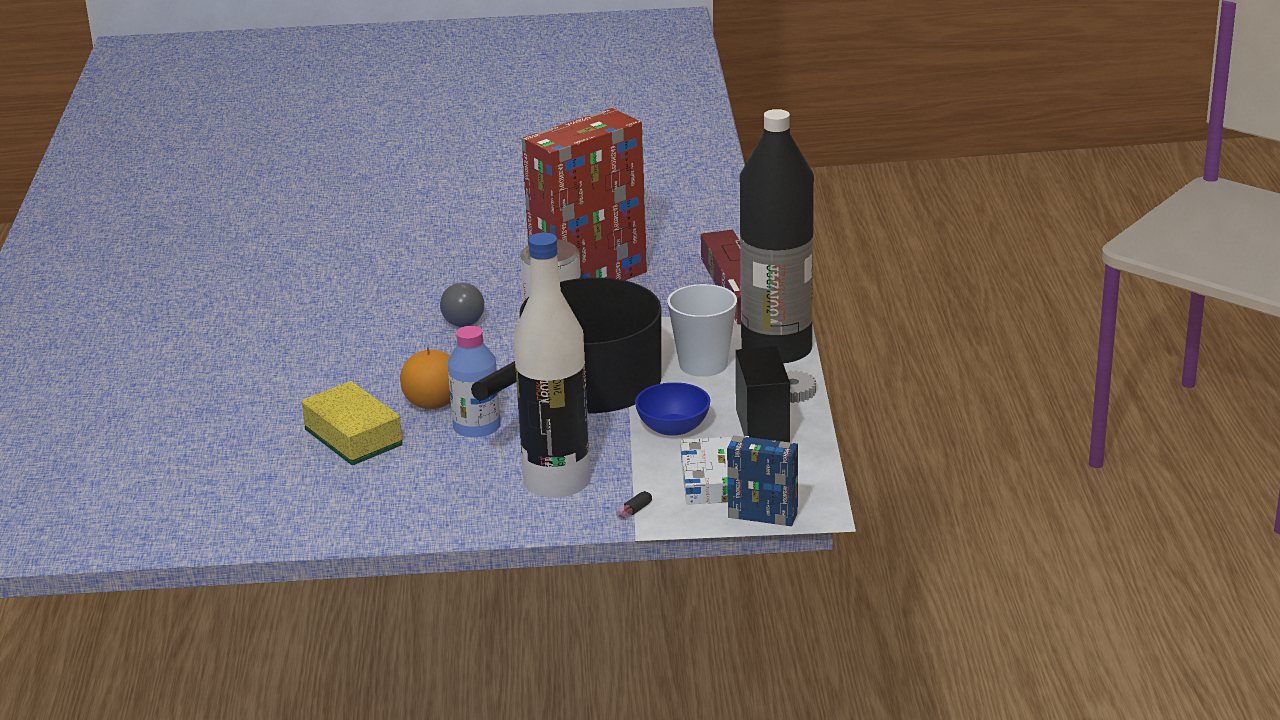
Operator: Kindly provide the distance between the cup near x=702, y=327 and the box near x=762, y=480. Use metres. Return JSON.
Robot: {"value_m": 0.32}
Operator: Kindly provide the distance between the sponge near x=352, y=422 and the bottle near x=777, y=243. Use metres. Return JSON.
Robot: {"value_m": 0.54}
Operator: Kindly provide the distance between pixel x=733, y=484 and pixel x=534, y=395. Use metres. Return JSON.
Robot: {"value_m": 0.24}
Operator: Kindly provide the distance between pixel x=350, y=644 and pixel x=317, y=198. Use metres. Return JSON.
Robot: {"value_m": 0.95}
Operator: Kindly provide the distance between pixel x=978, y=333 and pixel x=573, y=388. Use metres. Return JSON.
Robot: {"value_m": 2.41}
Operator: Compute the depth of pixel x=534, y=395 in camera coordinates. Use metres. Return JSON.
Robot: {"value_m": 2.33}
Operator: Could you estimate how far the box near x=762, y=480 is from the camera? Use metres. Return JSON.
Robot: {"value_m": 2.31}
